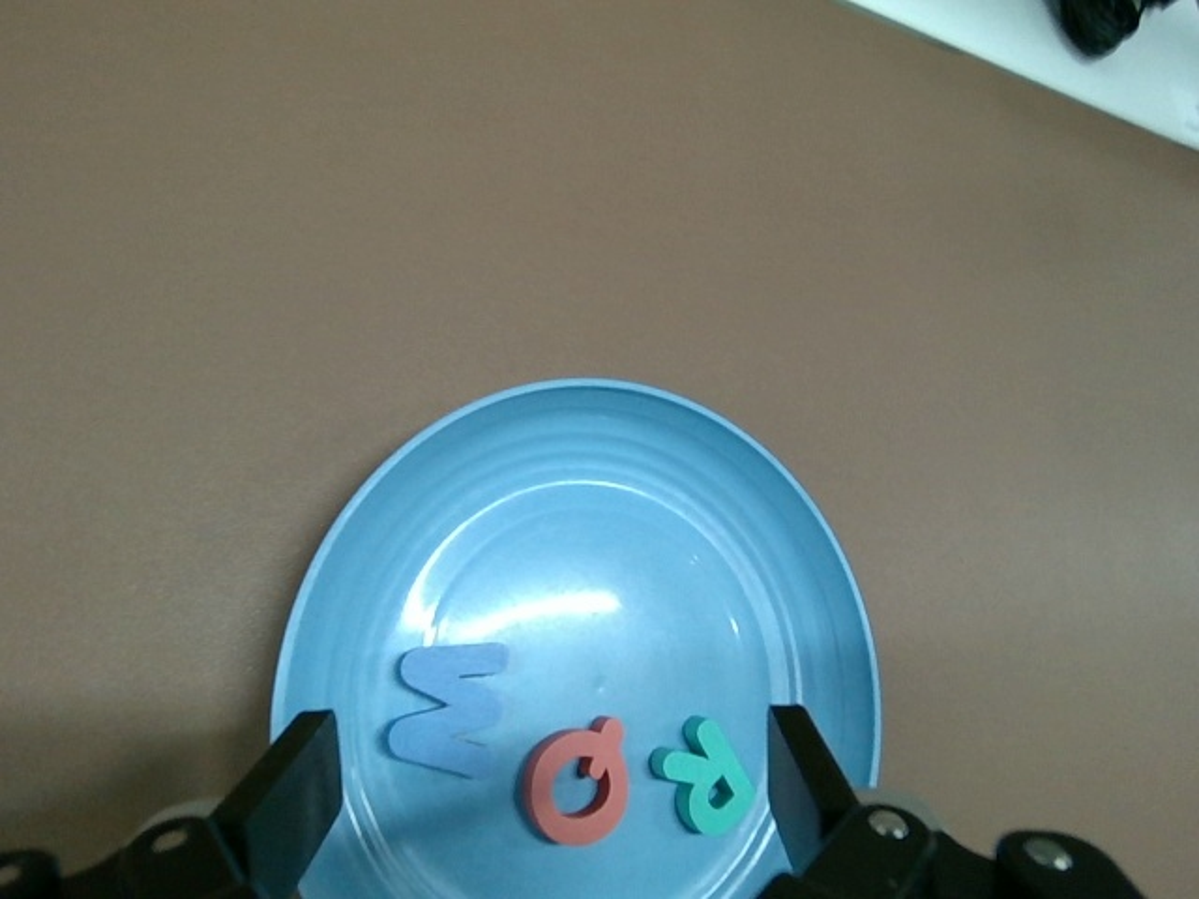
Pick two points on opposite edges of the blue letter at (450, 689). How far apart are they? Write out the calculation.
Actual size ~ 3.4 cm
Opposite edges: (438, 768), (457, 646)
Size in pixels = sqrt((457 - 438)**2 + (768 - 646)**2) = 123 px
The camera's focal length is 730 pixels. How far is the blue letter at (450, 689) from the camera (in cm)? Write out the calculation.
Distance = focal length * actual size / size in pixels = 730 * 3.4 / 123 = 20.2 cm
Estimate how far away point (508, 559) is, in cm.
23.4
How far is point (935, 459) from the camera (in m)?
0.33
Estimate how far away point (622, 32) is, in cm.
32.5
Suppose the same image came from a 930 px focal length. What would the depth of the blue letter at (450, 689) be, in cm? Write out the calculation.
Distance = focal length * actual size / size in pixels = 930 * 3.4 / 123 = 25.7 cm
